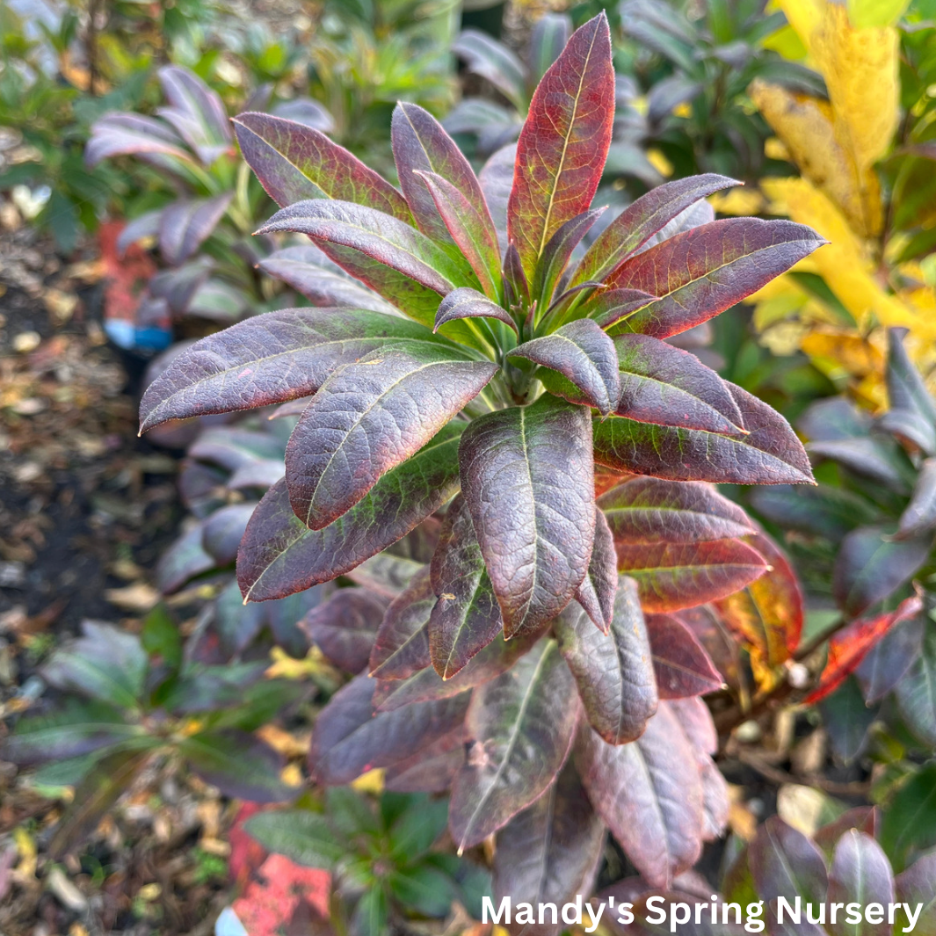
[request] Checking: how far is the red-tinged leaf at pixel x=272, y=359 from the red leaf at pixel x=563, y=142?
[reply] 8.6 cm
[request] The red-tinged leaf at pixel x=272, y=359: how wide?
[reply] 1.8 cm
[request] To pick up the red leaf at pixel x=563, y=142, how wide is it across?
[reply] 2.1 cm
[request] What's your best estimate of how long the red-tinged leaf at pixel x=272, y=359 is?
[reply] 6.3 cm
